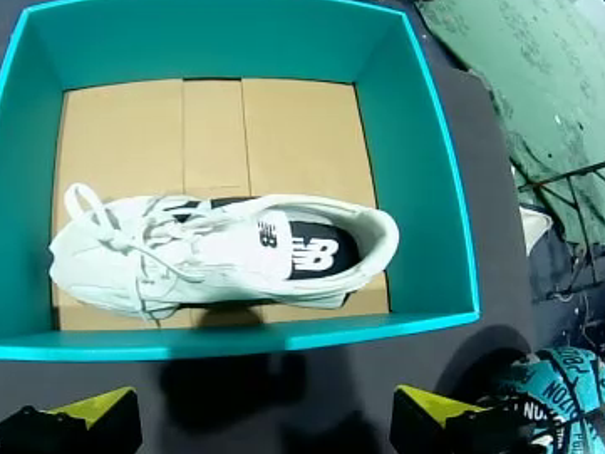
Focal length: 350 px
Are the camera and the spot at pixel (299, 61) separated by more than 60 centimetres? No.
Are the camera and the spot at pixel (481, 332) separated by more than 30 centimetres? Yes.
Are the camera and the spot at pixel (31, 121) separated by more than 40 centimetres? No.
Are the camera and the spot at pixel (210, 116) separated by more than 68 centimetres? No.
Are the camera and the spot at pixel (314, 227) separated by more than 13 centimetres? Yes.
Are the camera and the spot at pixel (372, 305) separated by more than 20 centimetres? Yes.
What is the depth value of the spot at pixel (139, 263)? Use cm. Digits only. 23.2
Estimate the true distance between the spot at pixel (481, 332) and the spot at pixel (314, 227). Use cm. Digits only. 29.3
